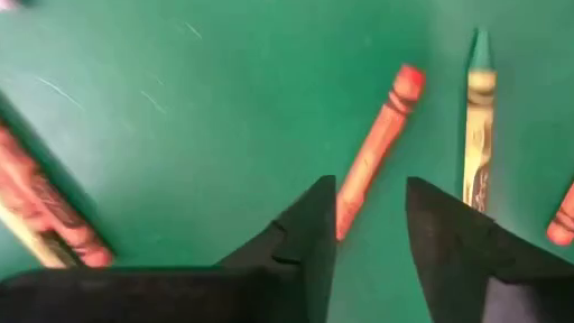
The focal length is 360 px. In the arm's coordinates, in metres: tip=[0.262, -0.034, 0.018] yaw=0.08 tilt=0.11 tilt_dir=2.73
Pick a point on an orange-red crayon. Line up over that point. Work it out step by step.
Orange-red crayon: pixel (383, 131)
Spot straight below the gripper: (373, 167)
Error right in the image: about 0.003 m
Error up in the image: about 0.014 m
Image right, in the arm's axes = (cos(yaw), sin(yaw)) = (cos(0.08), sin(0.08)) = (0.997, 0.080)
Image up, in the arm's axes = (-sin(yaw), cos(yaw)) = (-0.080, 0.997)
Move = error right * image right + error up * image up = 0.003 * (0.997, 0.080) + 0.014 * (-0.080, 0.997) = (0.002, 0.014) m
Target = tip + move = (0.262, -0.034) + (0.002, 0.014) = (0.264, -0.020) m
Length of the move = sqrt(0.002^2 + 0.014^2) = 0.014 m
Lined up to begin with (within 0.02 m)? 0.014 < 0.02, so yes
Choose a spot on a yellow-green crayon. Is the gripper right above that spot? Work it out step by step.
Yellow-green crayon: pixel (479, 119)
Spot straight below the gripper: (373, 167)
Error right in the image: about 0.035 m
Error up in the image: about 0.018 m
Image right, in the arm's axes = (cos(yaw), sin(yaw)) = (cos(0.08), sin(0.08)) = (0.997, 0.080)
Image up, in the arm's axes = (-sin(yaw), cos(yaw)) = (-0.080, 0.997)
Move = error right * image right + error up * image up = 0.035 * (0.997, 0.080) + 0.018 * (-0.080, 0.997) = (0.033, 0.021) m
Target = tip + move = (0.262, -0.034) + (0.033, 0.021) = (0.295, -0.013) m
Length of the move = sqrt(0.033^2 + 0.021^2) = 0.039 m
Lined up (within 0.02 m)? 0.039 >= 0.02, so no
